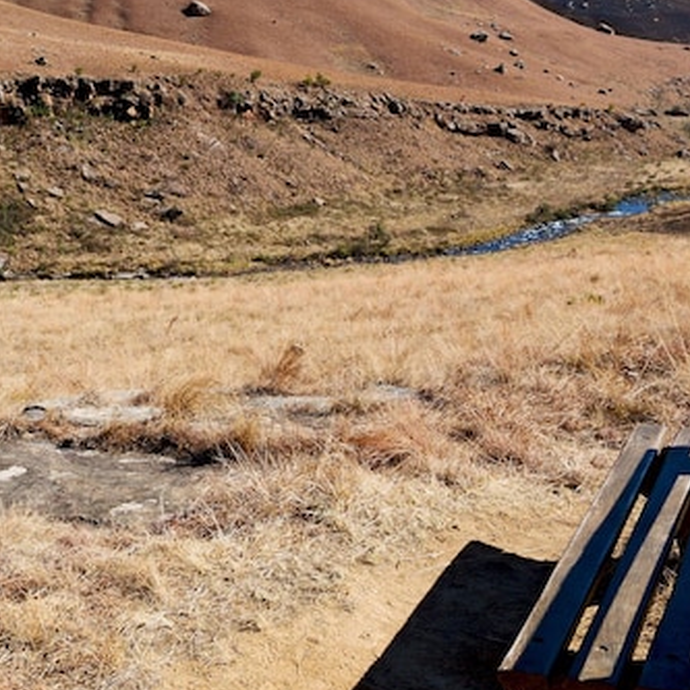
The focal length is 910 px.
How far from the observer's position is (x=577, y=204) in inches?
1617

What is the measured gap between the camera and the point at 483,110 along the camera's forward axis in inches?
2010

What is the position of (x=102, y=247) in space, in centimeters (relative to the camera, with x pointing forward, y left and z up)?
(3346, 843, 347)

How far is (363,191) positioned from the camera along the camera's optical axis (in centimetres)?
4144

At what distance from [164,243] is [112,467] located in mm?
28606

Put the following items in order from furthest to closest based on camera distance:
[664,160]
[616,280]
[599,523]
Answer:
[664,160], [616,280], [599,523]

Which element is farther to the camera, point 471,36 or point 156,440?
point 471,36

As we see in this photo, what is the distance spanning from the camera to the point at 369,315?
13.6 metres

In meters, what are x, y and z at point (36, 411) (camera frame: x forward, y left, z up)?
(7.69, 2.42, -0.52)

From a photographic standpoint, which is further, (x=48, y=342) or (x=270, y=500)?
(x=48, y=342)

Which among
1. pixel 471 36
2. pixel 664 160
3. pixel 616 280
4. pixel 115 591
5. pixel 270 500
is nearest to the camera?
pixel 115 591

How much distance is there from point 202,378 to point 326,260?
25390 millimetres

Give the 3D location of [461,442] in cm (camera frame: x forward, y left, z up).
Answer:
(624, -80, -66)

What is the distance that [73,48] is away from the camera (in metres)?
43.8

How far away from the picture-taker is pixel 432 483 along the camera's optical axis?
566 cm

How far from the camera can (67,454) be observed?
683cm

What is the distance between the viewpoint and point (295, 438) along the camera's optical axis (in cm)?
637

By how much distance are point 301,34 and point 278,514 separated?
61.5 meters

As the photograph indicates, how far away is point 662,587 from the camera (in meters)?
4.36

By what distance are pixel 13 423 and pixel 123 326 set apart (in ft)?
28.5

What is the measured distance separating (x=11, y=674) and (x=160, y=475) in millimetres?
2451

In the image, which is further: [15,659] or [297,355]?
[297,355]

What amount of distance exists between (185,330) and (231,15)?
2167 inches
